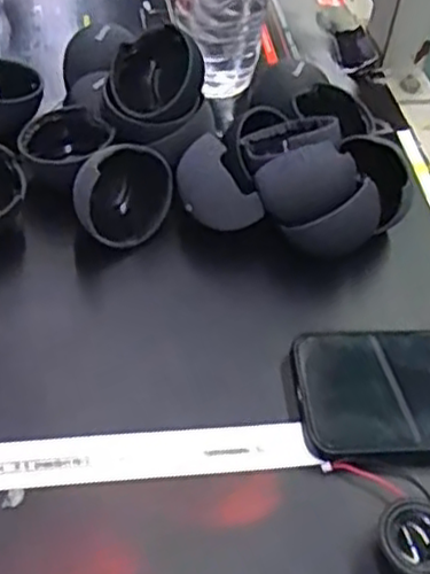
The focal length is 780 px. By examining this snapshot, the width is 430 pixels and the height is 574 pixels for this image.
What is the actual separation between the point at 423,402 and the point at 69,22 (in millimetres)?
425

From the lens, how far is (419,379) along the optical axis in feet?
1.37

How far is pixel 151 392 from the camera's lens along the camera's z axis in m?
0.45

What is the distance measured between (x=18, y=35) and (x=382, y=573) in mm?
469

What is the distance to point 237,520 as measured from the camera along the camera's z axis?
14.89 inches

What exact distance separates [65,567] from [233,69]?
35.5cm

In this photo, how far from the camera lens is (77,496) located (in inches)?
14.82

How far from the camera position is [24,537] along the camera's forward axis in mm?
361

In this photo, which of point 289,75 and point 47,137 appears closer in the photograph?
point 47,137

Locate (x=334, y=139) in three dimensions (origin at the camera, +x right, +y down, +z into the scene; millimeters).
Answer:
(70, -86, 449)

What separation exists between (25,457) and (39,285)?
11.7 centimetres

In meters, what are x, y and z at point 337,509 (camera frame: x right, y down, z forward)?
(0.058, 0.105, 0.383)

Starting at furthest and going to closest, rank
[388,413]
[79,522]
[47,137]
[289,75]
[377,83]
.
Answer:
[377,83]
[289,75]
[47,137]
[388,413]
[79,522]

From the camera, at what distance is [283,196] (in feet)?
1.47

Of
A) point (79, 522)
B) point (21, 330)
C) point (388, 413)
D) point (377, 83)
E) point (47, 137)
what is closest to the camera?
point (79, 522)

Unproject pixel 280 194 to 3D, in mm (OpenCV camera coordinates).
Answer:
(38, -53, 448)

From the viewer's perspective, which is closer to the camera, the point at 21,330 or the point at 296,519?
the point at 296,519

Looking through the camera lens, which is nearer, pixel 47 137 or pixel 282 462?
pixel 282 462

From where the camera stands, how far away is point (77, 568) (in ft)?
1.15

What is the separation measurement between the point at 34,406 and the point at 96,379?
0.04 meters

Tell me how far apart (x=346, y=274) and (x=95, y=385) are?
169mm

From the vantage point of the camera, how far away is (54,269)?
1.544 ft

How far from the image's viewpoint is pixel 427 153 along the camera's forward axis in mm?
552
